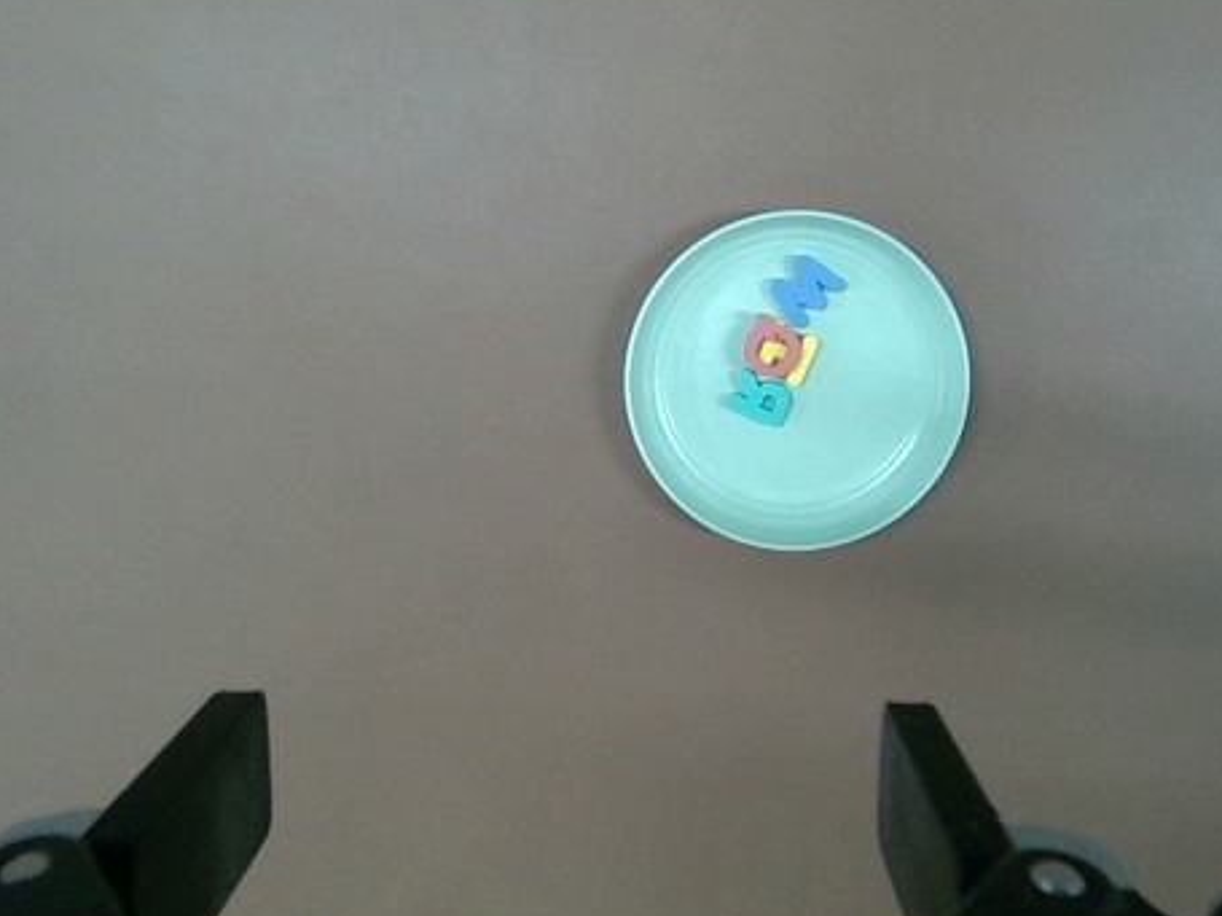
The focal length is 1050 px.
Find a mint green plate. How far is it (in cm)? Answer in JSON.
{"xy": [868, 431], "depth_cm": 62.2}
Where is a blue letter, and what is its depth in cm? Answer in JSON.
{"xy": [815, 280], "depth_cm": 61.3}
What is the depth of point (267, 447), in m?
0.651
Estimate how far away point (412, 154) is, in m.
0.625
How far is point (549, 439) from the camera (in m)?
0.641
